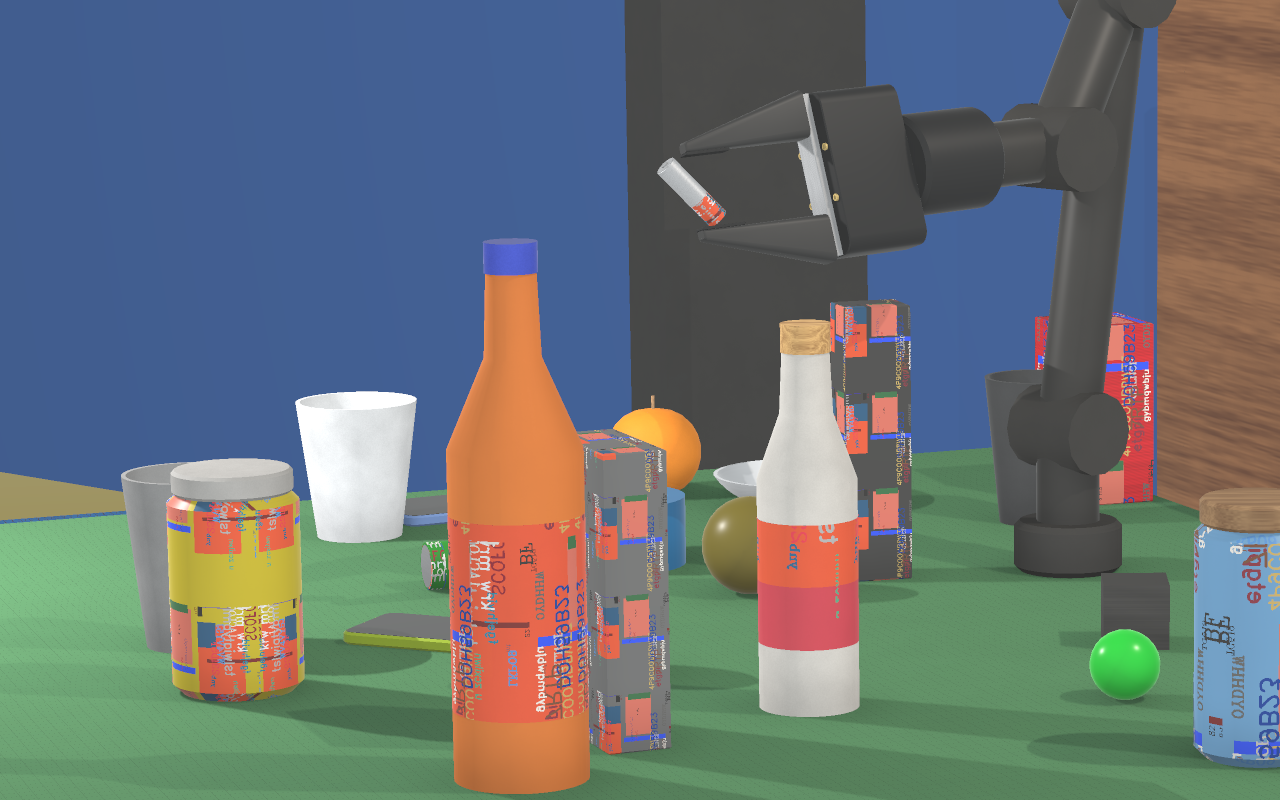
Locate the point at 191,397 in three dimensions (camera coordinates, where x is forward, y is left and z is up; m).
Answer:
(7.146, 0.795, 0.004)

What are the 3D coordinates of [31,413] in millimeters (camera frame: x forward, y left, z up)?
(7462, 1126, -25)

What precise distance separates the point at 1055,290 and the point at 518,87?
3770mm

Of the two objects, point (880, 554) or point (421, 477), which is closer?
point (880, 554)

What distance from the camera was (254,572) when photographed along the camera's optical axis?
2.44 metres

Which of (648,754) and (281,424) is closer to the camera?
(648,754)

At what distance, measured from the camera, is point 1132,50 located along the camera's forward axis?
2.77 m

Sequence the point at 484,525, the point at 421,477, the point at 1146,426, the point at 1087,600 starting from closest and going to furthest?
the point at 484,525
the point at 1087,600
the point at 1146,426
the point at 421,477

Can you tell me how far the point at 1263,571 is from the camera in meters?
2.22

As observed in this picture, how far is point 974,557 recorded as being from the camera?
2.86 m

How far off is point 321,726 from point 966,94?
11.866 ft

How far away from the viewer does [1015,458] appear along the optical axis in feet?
9.72

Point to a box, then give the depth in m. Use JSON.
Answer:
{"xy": [627, 592], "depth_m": 2.288}

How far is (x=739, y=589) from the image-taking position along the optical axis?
273.0 centimetres

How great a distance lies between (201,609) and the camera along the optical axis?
8.001 ft

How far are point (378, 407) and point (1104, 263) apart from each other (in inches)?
22.67

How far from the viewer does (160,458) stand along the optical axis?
7.22 metres

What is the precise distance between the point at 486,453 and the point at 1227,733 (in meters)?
0.44

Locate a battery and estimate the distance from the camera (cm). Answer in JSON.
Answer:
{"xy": [691, 192], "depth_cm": 256.5}
